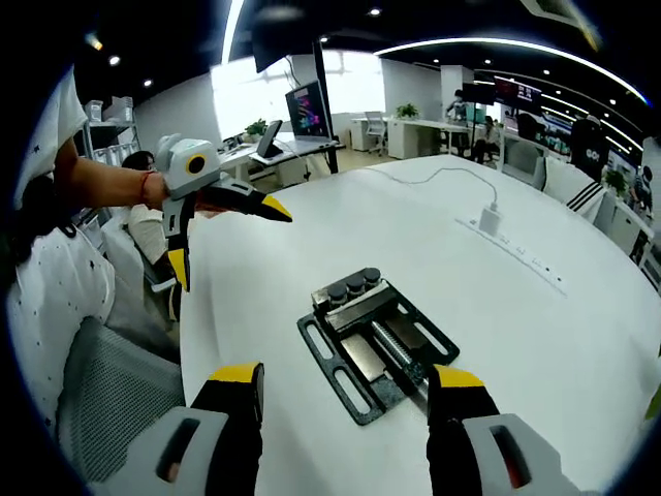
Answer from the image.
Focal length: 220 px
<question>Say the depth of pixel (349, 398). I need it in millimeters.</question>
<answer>about 186mm</answer>
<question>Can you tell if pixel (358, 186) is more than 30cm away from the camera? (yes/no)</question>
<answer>yes</answer>
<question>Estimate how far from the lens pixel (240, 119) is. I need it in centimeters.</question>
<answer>about 310.3cm</answer>
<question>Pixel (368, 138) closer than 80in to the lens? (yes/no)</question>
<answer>no</answer>
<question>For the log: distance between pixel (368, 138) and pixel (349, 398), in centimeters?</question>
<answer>about 442.4cm</answer>
